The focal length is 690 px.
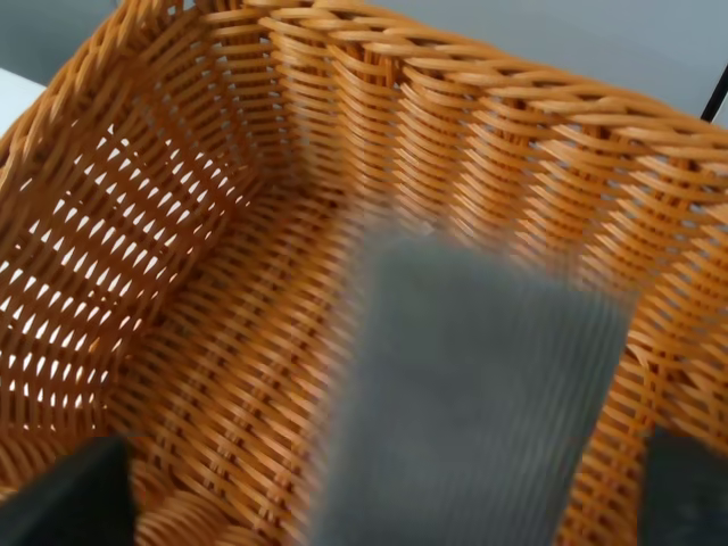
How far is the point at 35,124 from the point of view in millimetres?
256

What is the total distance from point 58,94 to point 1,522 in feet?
0.72

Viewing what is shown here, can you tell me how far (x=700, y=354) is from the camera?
254 mm

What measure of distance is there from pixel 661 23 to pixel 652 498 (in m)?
0.23

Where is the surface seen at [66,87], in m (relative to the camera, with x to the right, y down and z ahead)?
(-0.112, -0.070, 0.261)

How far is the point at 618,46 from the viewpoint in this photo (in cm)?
30.5

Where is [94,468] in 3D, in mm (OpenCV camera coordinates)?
(-36, 26, 92)

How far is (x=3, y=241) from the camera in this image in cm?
25.8

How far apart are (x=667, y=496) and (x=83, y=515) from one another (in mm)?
92

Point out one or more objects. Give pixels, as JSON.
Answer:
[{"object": "basket floor", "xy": [253, 296]}]

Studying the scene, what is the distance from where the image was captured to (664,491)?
11.8 cm

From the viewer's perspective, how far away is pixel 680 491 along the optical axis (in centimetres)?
11.4

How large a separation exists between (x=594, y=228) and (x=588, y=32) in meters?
0.10

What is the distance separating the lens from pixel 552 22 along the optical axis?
314 millimetres

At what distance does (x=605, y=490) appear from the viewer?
0.26 metres
